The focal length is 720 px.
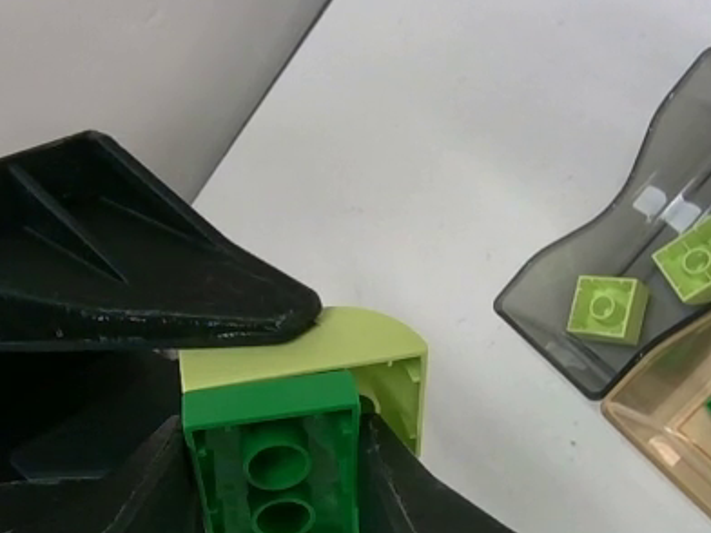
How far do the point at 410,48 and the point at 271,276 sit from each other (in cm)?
47.8

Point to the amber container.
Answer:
(673,441)

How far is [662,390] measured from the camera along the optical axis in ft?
1.172

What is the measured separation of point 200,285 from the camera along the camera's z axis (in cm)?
14.4

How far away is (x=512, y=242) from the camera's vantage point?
0.467 metres

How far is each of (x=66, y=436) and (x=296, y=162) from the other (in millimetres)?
496

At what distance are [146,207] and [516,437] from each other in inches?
12.22

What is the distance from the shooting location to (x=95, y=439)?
6.39 inches

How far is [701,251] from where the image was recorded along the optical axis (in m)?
0.363

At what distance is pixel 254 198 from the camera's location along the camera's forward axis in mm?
667

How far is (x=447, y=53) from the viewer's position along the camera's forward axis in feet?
1.841

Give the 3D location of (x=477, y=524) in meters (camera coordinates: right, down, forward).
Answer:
(0.015, 0.031, 0.086)

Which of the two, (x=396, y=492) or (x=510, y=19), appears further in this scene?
(x=510, y=19)

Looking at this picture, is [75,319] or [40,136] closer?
[75,319]

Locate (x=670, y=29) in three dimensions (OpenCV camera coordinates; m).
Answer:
(0.182, -0.137, 0.443)

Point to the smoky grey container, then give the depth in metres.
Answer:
(546,287), 0.395 metres

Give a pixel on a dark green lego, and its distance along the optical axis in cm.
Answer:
[274, 523], 14.0 cm

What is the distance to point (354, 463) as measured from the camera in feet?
0.442

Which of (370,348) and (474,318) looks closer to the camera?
(370,348)

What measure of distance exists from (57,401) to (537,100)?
1.296 feet
